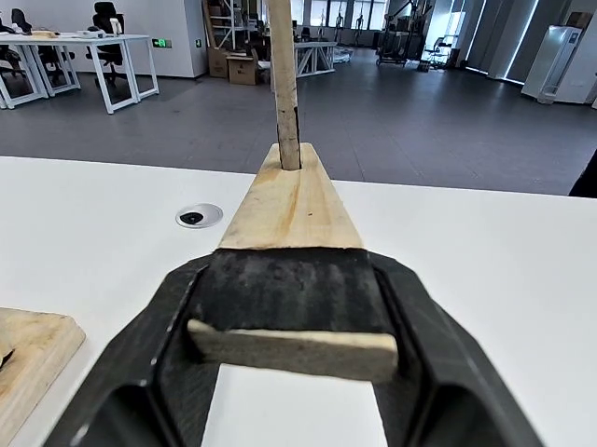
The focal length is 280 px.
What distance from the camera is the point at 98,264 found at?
0.289m

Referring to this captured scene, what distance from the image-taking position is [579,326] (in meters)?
0.254

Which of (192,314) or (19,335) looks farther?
(19,335)

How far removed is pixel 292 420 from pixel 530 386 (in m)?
0.179

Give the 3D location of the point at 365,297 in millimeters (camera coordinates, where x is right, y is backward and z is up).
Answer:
(15, -62, -12)

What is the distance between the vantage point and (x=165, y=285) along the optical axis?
68 millimetres

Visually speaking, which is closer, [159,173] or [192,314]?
[192,314]

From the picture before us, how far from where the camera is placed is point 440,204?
0.415m

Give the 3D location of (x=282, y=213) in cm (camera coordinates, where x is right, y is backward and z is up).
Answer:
(-0.4, -8.7, 0.9)

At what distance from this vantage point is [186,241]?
323mm

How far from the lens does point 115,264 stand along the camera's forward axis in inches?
11.38

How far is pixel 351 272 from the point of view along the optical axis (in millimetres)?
66

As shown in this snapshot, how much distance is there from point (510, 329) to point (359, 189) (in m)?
0.263

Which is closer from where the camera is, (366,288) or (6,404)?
(366,288)

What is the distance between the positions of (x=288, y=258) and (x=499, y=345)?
253 millimetres

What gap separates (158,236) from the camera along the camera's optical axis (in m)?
0.330

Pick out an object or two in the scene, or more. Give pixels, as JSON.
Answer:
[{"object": "round cable grommet", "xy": [199, 215]}]

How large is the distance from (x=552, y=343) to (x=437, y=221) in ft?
0.598
